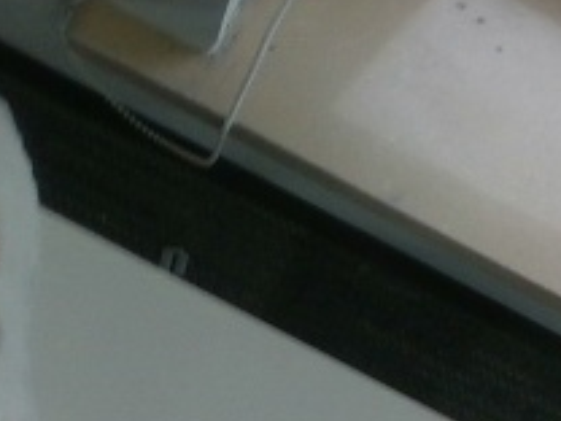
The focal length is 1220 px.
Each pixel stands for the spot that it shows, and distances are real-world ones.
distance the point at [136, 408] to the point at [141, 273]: 4 centimetres
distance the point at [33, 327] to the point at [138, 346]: 3 centimetres
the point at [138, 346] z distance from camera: 32 centimetres
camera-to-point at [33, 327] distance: 31 centimetres
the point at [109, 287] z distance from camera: 32 centimetres
